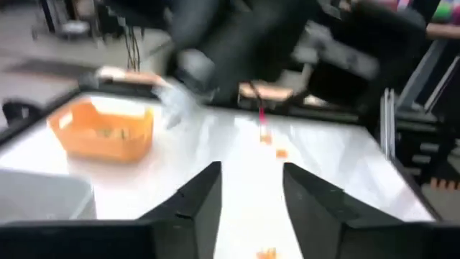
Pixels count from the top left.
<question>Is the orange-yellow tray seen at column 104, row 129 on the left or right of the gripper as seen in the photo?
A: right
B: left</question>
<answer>B</answer>
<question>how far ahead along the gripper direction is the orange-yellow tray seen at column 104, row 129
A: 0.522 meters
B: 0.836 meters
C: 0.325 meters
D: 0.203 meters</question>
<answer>C</answer>
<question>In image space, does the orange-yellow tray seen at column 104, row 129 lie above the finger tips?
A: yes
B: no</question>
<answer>A</answer>
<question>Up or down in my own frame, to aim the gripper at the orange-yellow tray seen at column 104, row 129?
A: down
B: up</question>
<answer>A</answer>
